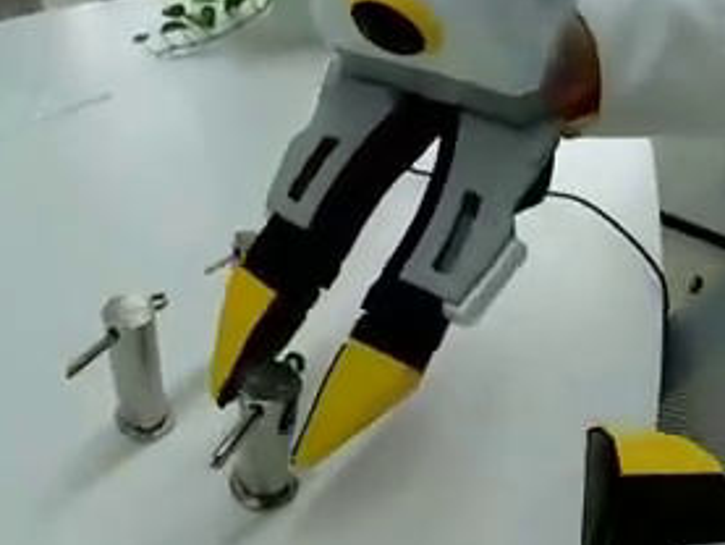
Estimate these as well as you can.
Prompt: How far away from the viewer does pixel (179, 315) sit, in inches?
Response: 11.1 in

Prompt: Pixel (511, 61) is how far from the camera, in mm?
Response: 136 mm

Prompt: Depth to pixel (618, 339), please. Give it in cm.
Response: 31.6 cm

